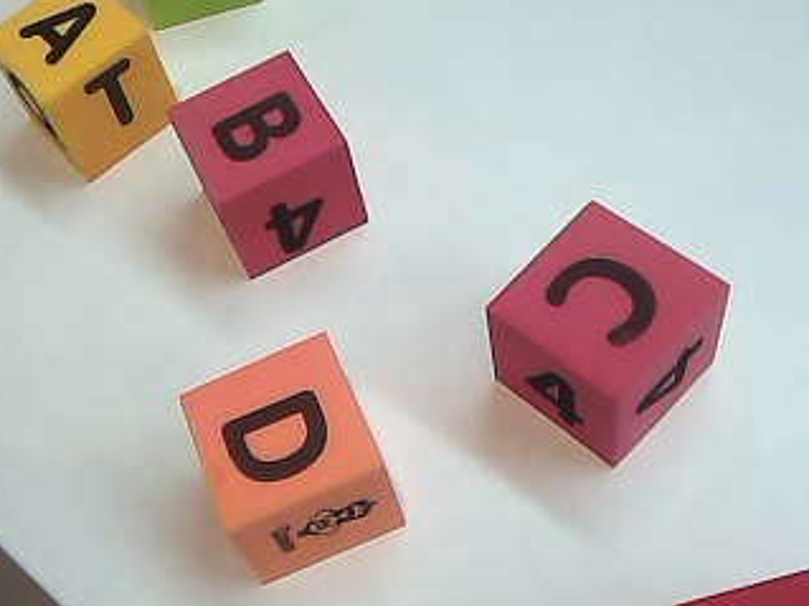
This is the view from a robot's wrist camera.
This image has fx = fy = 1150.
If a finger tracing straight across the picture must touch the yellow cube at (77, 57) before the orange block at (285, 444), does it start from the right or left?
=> Left
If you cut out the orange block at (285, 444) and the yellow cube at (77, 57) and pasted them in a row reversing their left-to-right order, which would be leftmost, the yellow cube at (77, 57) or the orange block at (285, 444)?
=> The orange block
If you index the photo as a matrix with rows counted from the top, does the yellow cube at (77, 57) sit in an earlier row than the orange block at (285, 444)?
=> Yes
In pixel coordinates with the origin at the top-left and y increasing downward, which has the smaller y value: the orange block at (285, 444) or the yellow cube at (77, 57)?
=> The yellow cube
